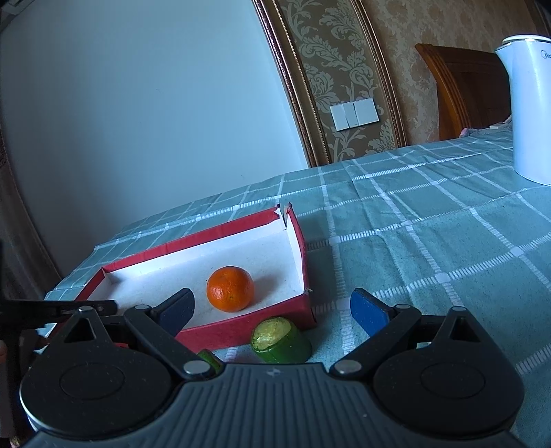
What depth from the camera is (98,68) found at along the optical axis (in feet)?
2.13

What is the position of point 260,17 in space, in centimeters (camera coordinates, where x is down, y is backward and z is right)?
(-67.6, -61.3, -4.1)

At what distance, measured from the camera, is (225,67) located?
0.73m

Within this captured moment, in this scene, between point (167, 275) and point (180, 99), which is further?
point (180, 99)

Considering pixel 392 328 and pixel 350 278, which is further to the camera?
pixel 350 278

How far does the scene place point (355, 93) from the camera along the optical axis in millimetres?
749

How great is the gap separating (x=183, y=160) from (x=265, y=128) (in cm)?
30.2

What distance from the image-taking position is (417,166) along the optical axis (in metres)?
0.41

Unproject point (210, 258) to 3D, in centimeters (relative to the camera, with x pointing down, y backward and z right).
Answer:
(3.7, -33.0, -8.2)

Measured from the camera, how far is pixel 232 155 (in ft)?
2.78

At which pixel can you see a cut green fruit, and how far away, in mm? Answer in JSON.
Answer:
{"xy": [281, 340], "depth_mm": 145}

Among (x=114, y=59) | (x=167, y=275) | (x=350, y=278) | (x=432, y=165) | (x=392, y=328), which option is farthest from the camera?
(x=114, y=59)

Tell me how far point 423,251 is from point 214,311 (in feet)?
0.68

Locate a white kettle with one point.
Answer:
(530, 103)

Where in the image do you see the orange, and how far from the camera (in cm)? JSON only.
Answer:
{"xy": [230, 288], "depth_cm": 21.0}

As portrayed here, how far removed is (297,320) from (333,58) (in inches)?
33.07

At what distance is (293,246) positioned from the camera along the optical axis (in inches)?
10.90

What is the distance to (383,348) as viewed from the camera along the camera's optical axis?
0.206 feet

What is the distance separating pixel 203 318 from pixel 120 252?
15.16 inches

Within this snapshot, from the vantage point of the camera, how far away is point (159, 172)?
0.83 metres
